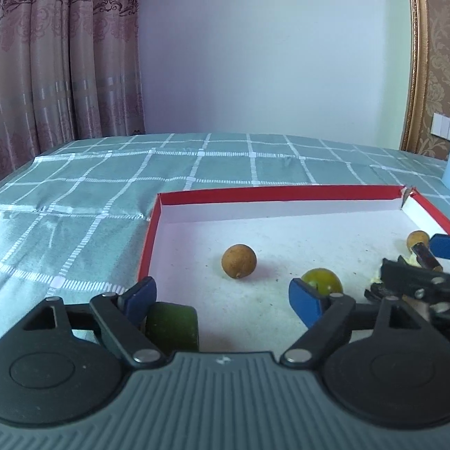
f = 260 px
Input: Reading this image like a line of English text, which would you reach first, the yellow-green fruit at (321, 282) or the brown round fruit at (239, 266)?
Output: the brown round fruit
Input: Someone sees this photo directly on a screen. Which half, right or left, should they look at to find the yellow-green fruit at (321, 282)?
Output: right
